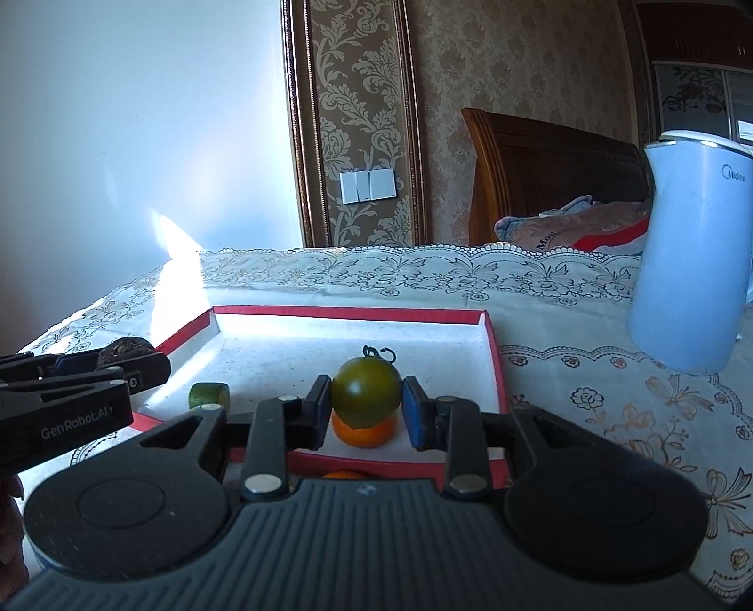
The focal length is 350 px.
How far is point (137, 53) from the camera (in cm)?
62.8
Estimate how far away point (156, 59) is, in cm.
66.0
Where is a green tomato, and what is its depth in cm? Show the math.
Pixel: (367, 387)
Endpoints: (366, 356), (366, 427)
Span in pixels = 427 - 356 = 71 px
Actual span ≈ 2.9 cm
Depth = focal length · actual span / span in pixels = 350 · 2.9 / 71 = 14.3 cm
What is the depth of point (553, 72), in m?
1.264
